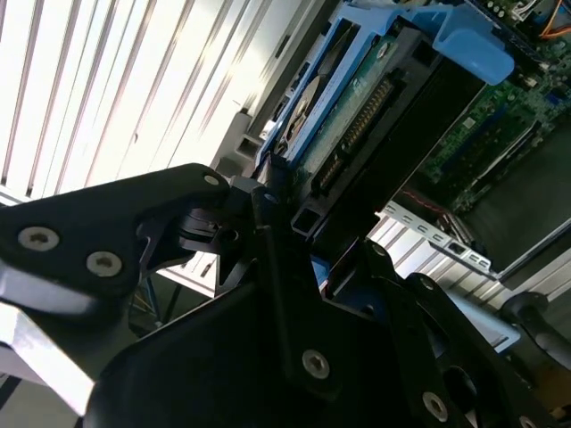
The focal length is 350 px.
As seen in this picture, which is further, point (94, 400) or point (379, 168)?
point (379, 168)

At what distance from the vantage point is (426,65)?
0.11 metres

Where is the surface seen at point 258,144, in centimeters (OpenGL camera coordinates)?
(-3.6, 9.3, -49.8)

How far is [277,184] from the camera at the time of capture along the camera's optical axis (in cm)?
15.0

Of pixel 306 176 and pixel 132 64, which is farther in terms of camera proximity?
pixel 132 64

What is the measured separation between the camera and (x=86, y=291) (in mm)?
65

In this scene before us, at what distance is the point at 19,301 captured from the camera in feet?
0.21

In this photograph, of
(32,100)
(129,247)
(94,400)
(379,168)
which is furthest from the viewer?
(32,100)

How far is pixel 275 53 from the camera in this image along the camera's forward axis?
45.2cm

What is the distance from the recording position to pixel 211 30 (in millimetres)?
441

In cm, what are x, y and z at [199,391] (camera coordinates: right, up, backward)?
(-1.4, -3.1, -5.9)

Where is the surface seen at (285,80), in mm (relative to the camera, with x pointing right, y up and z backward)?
(2, 173, -467)

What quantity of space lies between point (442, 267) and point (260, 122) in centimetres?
41.1

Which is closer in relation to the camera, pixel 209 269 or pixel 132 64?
pixel 132 64

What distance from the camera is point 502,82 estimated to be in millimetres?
442

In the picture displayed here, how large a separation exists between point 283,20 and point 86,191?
16.42 inches

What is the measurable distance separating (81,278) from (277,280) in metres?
0.04

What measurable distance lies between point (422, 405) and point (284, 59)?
450mm

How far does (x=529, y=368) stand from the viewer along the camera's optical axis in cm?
201.9

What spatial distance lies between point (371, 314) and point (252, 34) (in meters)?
0.43

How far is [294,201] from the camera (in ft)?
0.46

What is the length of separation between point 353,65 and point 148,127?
43.8cm

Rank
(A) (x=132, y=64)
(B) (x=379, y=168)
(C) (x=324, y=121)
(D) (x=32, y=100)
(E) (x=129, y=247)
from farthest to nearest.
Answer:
(D) (x=32, y=100) > (A) (x=132, y=64) > (C) (x=324, y=121) > (B) (x=379, y=168) > (E) (x=129, y=247)
